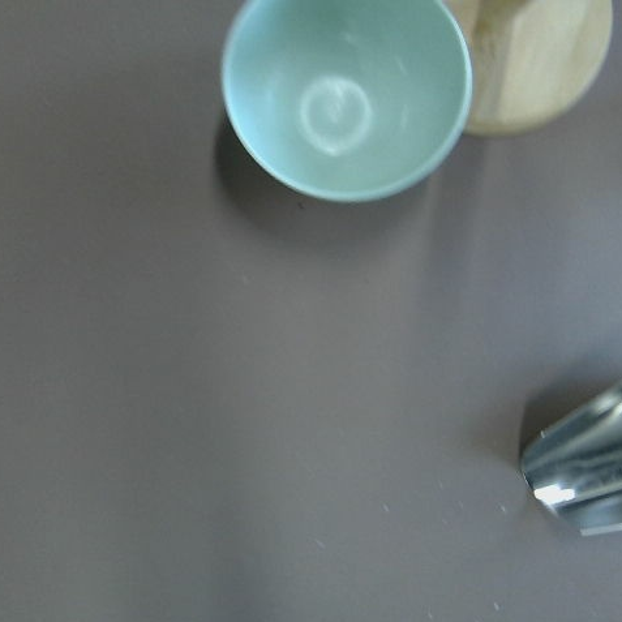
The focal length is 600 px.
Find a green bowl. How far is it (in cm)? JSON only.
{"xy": [346, 91], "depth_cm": 37.2}
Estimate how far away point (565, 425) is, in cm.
36.0
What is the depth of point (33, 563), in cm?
36.9
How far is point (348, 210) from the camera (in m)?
0.38
